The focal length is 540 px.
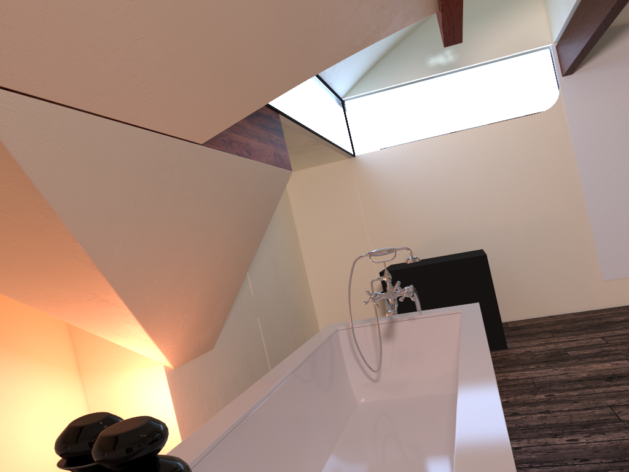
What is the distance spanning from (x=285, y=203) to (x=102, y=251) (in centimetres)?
391

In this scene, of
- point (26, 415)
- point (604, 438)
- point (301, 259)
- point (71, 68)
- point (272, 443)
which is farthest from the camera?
point (301, 259)

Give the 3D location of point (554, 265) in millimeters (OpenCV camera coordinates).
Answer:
(2299, 71, 5202)

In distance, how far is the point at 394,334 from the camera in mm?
2709

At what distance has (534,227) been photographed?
5.22 m

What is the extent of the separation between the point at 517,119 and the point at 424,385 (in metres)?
3.53

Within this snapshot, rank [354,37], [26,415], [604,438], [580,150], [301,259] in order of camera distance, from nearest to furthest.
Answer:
[354,37], [604,438], [26,415], [580,150], [301,259]

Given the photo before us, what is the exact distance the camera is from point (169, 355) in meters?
2.89

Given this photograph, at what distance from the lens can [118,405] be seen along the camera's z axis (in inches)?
121

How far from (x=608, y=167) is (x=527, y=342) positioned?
190 cm

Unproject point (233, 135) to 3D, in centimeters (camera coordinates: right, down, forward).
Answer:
(-37, -56, 249)

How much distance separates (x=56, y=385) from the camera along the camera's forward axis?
2.94 meters

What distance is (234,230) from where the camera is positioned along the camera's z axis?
288cm

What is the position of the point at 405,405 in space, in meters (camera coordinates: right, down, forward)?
(0.42, 0.68, 2.50)

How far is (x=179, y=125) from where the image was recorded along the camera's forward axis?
189 cm

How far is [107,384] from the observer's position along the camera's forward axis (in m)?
3.07

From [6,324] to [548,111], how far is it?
478 centimetres

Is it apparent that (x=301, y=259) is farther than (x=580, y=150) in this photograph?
Yes

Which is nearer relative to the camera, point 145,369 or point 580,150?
point 145,369

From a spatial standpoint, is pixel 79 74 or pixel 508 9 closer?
pixel 79 74

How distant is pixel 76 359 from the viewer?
3106 mm

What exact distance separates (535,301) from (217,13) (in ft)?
15.1

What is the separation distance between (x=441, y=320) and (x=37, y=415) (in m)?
2.10
